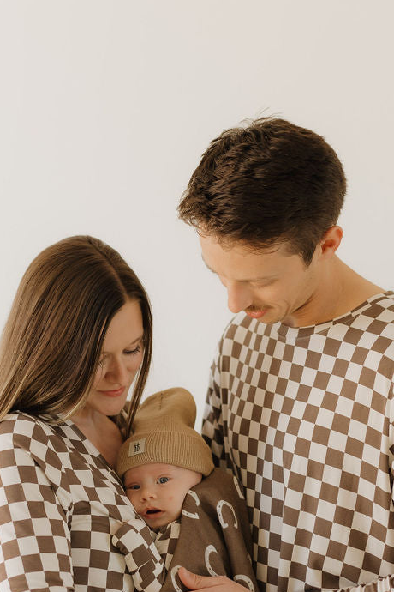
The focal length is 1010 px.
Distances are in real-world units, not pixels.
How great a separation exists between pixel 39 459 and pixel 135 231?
80cm

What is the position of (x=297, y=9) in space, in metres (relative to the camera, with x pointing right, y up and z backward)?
(0.20, 0.56, -2.05)

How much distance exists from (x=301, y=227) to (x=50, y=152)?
0.83 metres

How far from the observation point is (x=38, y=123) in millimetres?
2131

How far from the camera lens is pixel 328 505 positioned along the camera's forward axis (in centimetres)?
150

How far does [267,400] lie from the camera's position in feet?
5.29

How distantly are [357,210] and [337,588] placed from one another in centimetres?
81

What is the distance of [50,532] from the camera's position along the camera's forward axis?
1.35m

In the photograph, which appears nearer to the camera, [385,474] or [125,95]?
[385,474]

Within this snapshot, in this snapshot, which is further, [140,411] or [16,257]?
[16,257]

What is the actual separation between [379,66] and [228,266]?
741 mm

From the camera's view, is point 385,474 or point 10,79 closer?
point 385,474

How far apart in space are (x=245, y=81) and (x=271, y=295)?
2.38 ft

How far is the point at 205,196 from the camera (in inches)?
57.4

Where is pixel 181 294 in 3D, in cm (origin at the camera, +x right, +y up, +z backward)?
(-3, 0, -211)

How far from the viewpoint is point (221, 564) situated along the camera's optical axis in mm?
1532

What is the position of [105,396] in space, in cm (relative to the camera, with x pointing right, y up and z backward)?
(-14, -16, -157)

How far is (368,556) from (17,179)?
43.2 inches

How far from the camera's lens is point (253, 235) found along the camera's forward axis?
1430 mm

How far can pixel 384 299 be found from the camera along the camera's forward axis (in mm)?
1540

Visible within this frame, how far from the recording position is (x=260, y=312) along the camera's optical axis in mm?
1529
